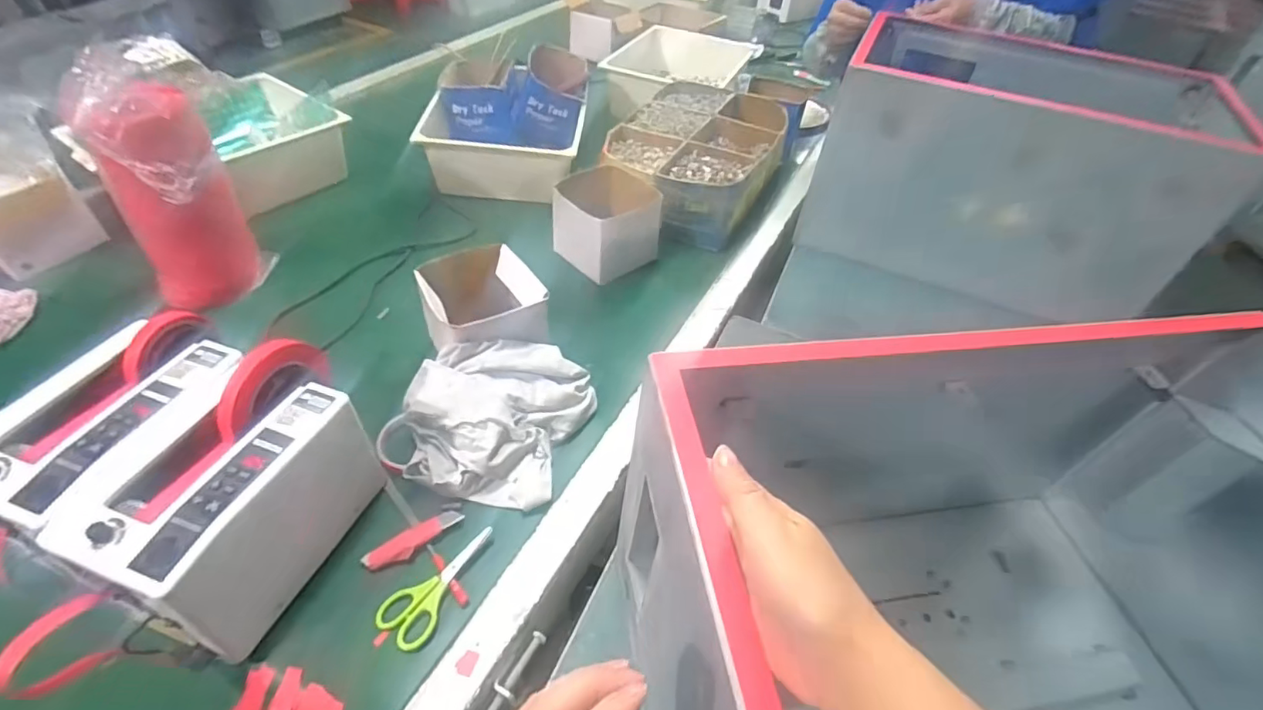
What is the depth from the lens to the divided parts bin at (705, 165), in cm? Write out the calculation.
Opposite edges: (763, 96), (668, 234)
True size parallel to the image plane: about 31.8 cm
Size in the image = sqrt((763 - 668)^2 + (234 - 96)^2) = 168 px
Focal length: about 570 px
Depth = focal length * true size / size in the image = 570 * 31.8 / 168 = 107.9 cm
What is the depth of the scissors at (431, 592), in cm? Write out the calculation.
Opposite edges: (487, 526), (412, 652)
True size parallel to the image plane: about 14.5 cm
Size in the image = sqrt((487 - 412)^2 + (652 - 526)^2) = 147 px
Depth = focal length * true size / size in the image = 570 * 14.5 / 147 = 56.2 cm
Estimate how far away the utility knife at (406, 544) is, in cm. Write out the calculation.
Opposite edges: (367, 569), (458, 512)
True size parallel to the image plane: about 11.2 cm
Size in the image = sqrt((458 - 367)^2 + (569 - 512)^2) = 107 px
Depth = focal length * true size / size in the image = 570 * 11.2 / 107 = 59.7 cm
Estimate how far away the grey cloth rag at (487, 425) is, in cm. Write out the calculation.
Opposite edges: (402, 407), (597, 407)
True size parallel to the image plane: about 22.8 cm
Size in the image = 597 - 402 = 195 px
Depth = focal length * true size / size in the image = 570 * 22.8 / 195 = 66.6 cm
